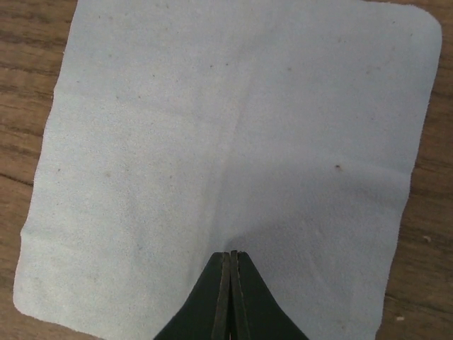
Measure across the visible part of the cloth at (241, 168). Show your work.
Actual size ≈ 13.6 cm
Endpoints: (46, 125), (404, 205)
Apparent size = sqrt((404 - 46)^2 + (205 - 125)^2) = 367 px
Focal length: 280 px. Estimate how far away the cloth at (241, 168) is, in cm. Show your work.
Distance from the camera = focal length * actual size / apparent size = 280 * 13.6 / 367 = 10.4 cm
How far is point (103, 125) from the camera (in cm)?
10.6
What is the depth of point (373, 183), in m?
0.093
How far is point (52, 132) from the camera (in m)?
0.109
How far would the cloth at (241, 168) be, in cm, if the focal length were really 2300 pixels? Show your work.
Distance from the camera = focal length * actual size / apparent size = 2300 * 13.6 / 367 = 85.2 cm
